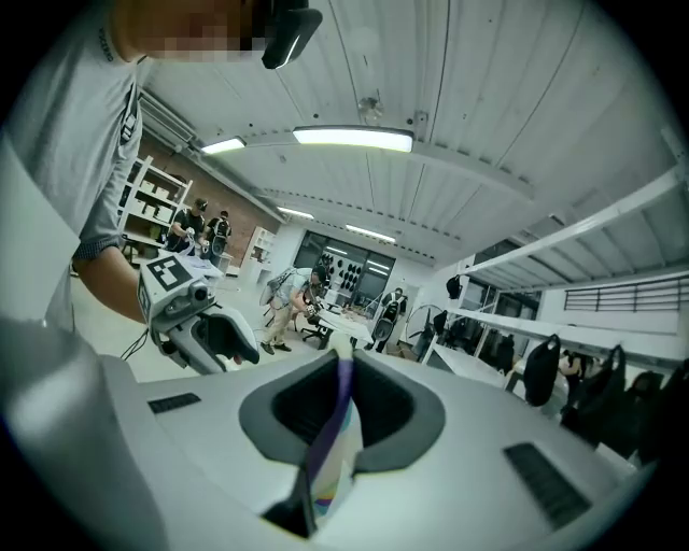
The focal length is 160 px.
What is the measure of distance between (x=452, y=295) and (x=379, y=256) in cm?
358.2

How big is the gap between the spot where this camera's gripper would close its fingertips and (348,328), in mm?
2076

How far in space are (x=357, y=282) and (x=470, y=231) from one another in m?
3.400

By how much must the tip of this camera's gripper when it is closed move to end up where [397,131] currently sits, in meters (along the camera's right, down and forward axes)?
(0.440, -1.183, 0.949)

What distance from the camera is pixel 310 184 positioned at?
3.240 m

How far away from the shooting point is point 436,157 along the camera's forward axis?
1306 millimetres

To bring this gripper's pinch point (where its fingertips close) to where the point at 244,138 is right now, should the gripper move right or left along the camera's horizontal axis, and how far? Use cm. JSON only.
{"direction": "left", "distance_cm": 171.6}

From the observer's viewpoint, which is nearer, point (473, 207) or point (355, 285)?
point (473, 207)

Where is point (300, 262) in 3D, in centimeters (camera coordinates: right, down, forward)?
(-150.9, -28.4, 549.1)

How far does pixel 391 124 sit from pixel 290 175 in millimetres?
2534

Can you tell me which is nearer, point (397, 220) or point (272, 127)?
point (272, 127)

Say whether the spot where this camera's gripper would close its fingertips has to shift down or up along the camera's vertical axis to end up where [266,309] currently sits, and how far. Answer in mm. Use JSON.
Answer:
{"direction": "down", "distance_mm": 876}

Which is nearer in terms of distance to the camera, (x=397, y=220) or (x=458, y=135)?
(x=458, y=135)

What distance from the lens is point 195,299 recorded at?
180 millimetres

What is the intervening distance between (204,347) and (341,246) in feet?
17.501

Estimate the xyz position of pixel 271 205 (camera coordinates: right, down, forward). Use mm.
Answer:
(-2388, -2142, 4873)

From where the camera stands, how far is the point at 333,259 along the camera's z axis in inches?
211.80

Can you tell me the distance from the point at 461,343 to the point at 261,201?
7842 mm

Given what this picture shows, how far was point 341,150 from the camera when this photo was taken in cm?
194.2

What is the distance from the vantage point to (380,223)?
137.44 inches

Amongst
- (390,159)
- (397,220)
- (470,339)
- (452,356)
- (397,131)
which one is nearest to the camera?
(397,131)

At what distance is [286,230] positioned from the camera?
5518 millimetres

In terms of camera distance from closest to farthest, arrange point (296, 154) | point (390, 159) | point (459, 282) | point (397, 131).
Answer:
1. point (397, 131)
2. point (459, 282)
3. point (390, 159)
4. point (296, 154)

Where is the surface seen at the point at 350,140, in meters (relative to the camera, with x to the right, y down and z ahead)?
(0.054, -1.230, 1.301)

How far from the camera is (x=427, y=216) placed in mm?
2768

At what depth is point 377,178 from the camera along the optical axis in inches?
90.65

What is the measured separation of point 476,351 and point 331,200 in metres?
3.917
